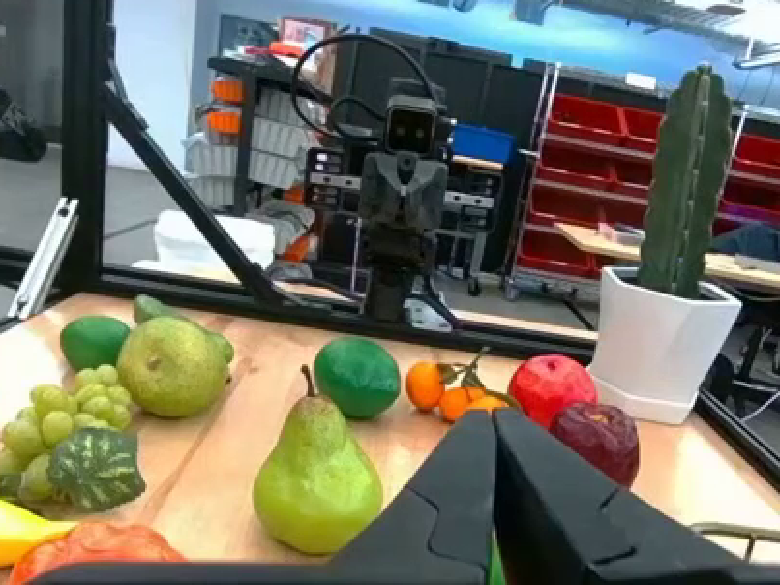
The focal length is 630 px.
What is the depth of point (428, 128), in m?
0.591
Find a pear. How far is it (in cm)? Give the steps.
Pixel: (318, 483)
Opposite edges: (275, 447), (382, 492)
Span in pixels = sqrt((382 - 275)^2 + (492 - 447)^2) = 116 px
Real span ≈ 6.9 cm
Depth = focal length * real span / span in pixels = 630 * 6.9 / 116 = 37.5 cm
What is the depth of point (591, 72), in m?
4.446
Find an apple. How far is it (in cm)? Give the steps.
Pixel: (593, 427)
Opposite edges: (565, 406), (638, 461)
Span in pixels = sqrt((638 - 565)^2 + (461 - 406)^2) = 91 px
Real span ≈ 6.0 cm
Depth = focal length * real span / span in pixels = 630 * 6.0 / 91 = 41.5 cm
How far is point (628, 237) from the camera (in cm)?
289.6
